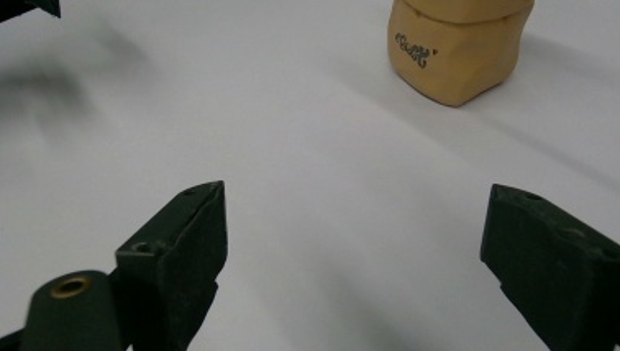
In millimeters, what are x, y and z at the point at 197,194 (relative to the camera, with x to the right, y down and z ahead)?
(-28, 5, 89)

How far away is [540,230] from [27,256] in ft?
0.868

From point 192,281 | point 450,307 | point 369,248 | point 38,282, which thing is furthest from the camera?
point 38,282

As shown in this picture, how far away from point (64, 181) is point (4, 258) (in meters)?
0.058

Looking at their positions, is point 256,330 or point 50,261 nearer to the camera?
point 256,330

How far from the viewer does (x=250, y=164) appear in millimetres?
226

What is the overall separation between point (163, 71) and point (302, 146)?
0.171m

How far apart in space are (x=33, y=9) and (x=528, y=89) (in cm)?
64.0

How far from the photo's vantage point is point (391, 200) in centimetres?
19.0

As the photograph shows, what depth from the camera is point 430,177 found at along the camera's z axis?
19.4 cm

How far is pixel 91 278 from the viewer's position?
6.5cm

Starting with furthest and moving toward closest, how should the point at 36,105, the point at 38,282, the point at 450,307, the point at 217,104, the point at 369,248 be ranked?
the point at 36,105 → the point at 217,104 → the point at 38,282 → the point at 369,248 → the point at 450,307

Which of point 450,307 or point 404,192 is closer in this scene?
point 450,307

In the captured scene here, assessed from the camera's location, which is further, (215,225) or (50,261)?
(50,261)

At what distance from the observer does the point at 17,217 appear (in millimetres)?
240

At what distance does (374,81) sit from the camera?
0.253 meters

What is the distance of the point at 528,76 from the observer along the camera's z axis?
229mm

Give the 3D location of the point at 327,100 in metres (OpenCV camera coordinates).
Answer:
(0.012, -0.052, 0.250)

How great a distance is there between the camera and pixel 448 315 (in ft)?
0.491

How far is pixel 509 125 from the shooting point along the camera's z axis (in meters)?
0.207

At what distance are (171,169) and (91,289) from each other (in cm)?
18.5

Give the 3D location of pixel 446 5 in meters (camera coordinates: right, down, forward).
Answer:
(0.070, -0.086, 0.179)

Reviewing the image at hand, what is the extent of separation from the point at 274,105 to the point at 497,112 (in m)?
0.147
